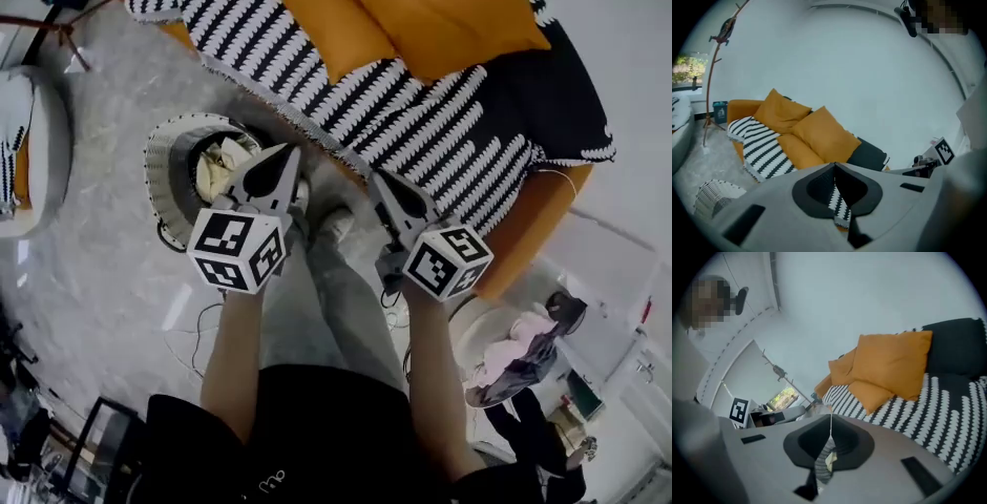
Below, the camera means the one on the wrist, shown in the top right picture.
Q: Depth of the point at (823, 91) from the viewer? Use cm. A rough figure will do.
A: 78 cm
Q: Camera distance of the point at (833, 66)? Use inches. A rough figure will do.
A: 28 in
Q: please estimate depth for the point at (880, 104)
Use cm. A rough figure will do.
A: 70 cm
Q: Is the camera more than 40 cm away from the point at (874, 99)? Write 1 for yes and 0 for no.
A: 1
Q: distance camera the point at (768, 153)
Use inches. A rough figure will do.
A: 15 in
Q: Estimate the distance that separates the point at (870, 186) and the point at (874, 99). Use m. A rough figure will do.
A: 0.85 m
